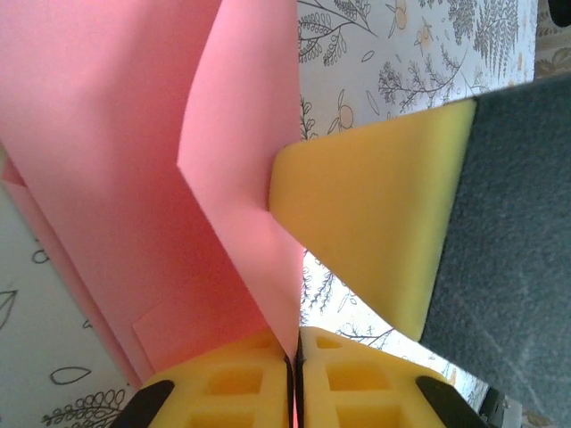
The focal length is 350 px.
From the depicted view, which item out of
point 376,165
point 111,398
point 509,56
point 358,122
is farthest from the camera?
point 509,56

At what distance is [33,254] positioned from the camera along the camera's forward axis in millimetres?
62

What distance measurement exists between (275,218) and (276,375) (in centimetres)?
3.0

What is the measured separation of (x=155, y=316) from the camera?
8.0 cm

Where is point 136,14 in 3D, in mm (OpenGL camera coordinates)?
(-31, 41, -71)

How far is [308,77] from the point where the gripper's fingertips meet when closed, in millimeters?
82

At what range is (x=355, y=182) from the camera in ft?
0.186

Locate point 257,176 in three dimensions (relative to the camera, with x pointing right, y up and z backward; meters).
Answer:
(-0.007, 0.008, -0.073)

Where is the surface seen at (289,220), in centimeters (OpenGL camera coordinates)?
(0.0, -0.1, -7.0)

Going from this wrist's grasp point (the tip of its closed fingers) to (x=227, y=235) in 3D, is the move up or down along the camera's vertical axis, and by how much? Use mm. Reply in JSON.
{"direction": "up", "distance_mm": 30}

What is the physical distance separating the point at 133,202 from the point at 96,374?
3.7cm

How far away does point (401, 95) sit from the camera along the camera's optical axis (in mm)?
165

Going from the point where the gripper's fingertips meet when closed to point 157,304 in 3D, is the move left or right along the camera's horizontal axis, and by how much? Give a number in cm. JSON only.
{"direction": "left", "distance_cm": 3.2}

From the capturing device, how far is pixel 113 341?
2.92 inches

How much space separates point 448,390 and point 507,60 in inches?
14.32

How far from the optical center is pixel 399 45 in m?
0.160

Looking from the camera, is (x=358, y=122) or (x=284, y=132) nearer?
(x=284, y=132)

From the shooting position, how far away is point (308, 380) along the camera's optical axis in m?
0.062

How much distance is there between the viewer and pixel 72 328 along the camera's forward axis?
68mm

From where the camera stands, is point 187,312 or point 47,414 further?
point 187,312

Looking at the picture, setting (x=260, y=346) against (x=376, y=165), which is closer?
(x=376, y=165)

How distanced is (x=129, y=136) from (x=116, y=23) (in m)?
0.022

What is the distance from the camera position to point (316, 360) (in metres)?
0.070

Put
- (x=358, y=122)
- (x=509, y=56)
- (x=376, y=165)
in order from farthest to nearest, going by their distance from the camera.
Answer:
1. (x=509, y=56)
2. (x=358, y=122)
3. (x=376, y=165)

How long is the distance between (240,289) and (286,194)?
3.9cm

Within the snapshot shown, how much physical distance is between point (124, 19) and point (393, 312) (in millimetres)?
75

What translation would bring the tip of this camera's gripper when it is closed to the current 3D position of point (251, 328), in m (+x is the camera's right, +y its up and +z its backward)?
(-0.013, 0.001, -0.008)
